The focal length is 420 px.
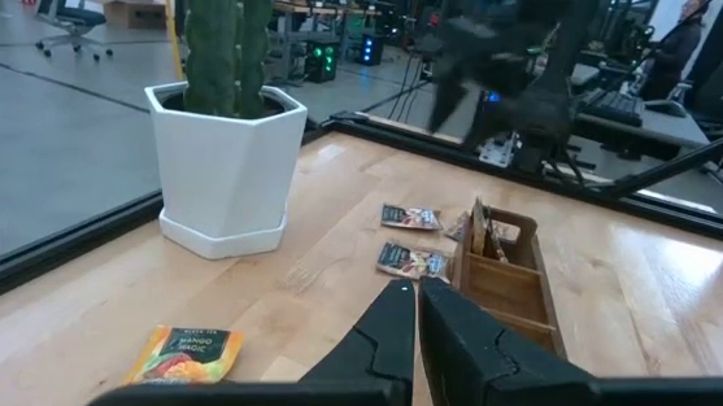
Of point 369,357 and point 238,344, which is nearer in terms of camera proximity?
point 369,357

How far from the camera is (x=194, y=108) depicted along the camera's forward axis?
1.201 feet

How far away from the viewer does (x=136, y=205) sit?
433 millimetres

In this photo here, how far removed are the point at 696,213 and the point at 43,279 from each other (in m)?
0.890

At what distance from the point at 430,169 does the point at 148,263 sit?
464 mm

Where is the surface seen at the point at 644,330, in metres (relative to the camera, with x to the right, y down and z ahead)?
(0.281, 0.127, 0.403)

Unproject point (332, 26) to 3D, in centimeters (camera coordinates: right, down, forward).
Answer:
(-25.3, -157.4, 379.2)

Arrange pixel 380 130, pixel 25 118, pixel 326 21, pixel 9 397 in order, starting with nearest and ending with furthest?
pixel 9 397 < pixel 380 130 < pixel 25 118 < pixel 326 21

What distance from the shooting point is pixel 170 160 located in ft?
1.172

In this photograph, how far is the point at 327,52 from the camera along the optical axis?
368.9 centimetres

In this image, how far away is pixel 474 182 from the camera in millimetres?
691

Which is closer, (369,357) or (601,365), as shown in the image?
(369,357)

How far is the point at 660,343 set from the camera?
15.25 inches

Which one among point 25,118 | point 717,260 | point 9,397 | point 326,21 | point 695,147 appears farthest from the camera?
point 326,21

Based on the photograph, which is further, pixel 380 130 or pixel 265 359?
pixel 380 130

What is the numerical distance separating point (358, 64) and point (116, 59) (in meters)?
2.337

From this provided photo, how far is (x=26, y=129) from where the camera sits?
7.867 ft

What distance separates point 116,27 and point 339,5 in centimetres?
229.5

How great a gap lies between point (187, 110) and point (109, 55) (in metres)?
4.579

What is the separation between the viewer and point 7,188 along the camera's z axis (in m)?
1.833

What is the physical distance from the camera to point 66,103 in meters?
2.846

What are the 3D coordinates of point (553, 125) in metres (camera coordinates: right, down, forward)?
(0.191, -0.077, 0.413)

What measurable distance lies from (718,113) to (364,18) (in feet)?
9.494
